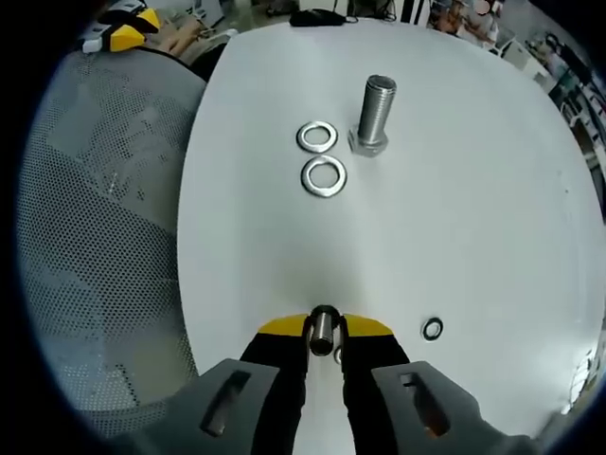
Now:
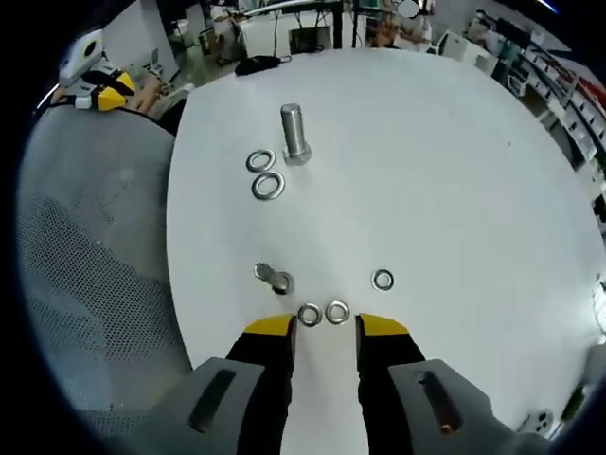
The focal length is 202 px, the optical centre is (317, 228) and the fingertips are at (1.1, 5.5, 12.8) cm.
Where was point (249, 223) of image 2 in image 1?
[290, 220]
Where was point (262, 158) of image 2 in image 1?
[319, 135]
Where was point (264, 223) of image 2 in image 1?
[311, 225]
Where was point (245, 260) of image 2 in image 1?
[276, 263]
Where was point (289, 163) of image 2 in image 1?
[355, 151]
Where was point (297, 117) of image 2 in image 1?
[388, 98]
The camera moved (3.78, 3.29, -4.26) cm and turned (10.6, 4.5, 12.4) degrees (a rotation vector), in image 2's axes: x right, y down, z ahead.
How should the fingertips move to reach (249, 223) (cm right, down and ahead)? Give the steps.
In image 1: (290, 220)
Lens distortion: small
Corrected for the turn = (290, 220) rotated by (-10.6, -4.5, -12.4) degrees = (276, 265)
Disparity in y = 265 - 223 = 42 px
Pixels from centre = 265 - 228 = 37 px
Depth = (focal length · move down - pixels from centre · move ahead) / disparity = (202 · 3.29 - 37 · (-4.26)) / 42 = (664.58 - (-157.62)) / 42 = 822.2 / 42 = 19.6 cm
Right of the camera ≈ -6.9 cm
Down from the camera ≈ -0.6 cm
From the fingertips = (right, down, depth) - fingertips = (-6.9, -0.6, 19.6) - (1.1, 5.5, 12.8) = (-8.0, -6.1, 6.8) cm
Between the fingers? no
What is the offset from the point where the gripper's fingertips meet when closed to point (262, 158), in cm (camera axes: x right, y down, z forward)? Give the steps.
In image 1: (319, 135)
Lens distortion: too large to triangulate
Estimated depth ≈ 22.2 cm
Right of the camera ≈ -6.5 cm
Down from the camera ≈ -8.3 cm
From the fingertips = (right, down, depth) - fingertips = (-6.5, -8.3, 22.2) - (1.1, 5.5, 12.8) = (-7.6, -13.8, 9.4) cm
Between the fingers? no
